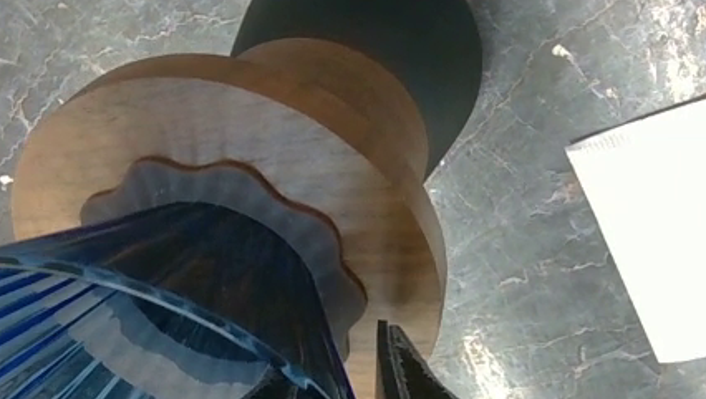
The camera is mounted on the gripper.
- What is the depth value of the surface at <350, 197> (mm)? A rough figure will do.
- Approximately 137 mm.
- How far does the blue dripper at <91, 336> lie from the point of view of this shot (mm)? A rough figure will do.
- Its depth is about 155 mm.
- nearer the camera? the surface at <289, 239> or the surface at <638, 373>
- Should be the surface at <289, 239>.
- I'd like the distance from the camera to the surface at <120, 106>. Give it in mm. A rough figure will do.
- About 138 mm.
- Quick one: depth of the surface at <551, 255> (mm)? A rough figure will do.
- Roughly 309 mm from the viewpoint.
